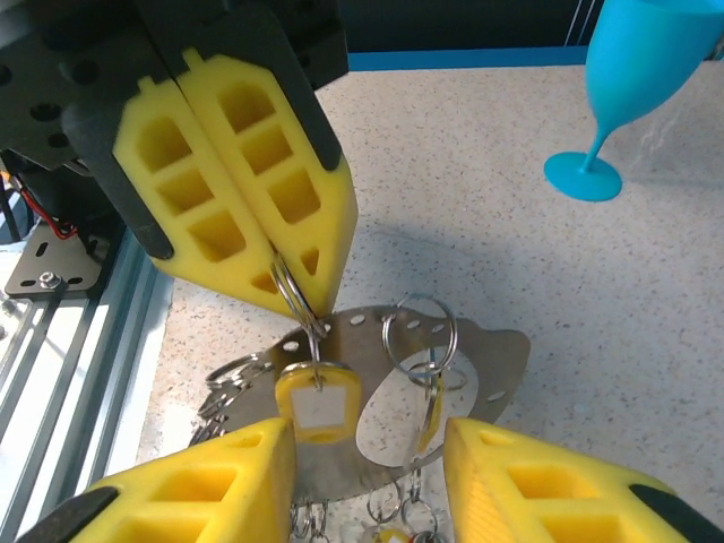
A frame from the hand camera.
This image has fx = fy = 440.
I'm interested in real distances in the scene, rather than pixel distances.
How far apart, point to point, are pixel (x=167, y=83) and pixel (x=464, y=70)? Round it. Reply in plain English.
Around 0.55 m.
How much distance separates the camera from pixel (x=135, y=138)? Round it. Reply in plain English.
Looks like 0.10 m.
Tell me how far it is between pixel (x=351, y=283) and pixel (x=342, y=227). Round it. Reply in plain English.
roughly 0.24 m
Which one is closer to the lens, pixel (x=351, y=283) or pixel (x=542, y=164), in this image? Reply in plain English.
Going with pixel (x=351, y=283).
Do you think pixel (x=342, y=227) or pixel (x=522, y=406) is closer to the camera? Reply in plain English.
It looks like pixel (x=342, y=227) is nearer.
From this vantage point, how far off is pixel (x=167, y=83)? Round it. Reply in plain English.
It's 0.10 m away.
Tell me the distance from the camera to pixel (x=464, y=70). Round it. Reply in plain English.
The camera is 0.57 m from pixel (x=464, y=70).
For the log: distance between pixel (x=542, y=164) and pixel (x=522, y=406)? Round it. Reply in plain English.
Close to 0.27 m.
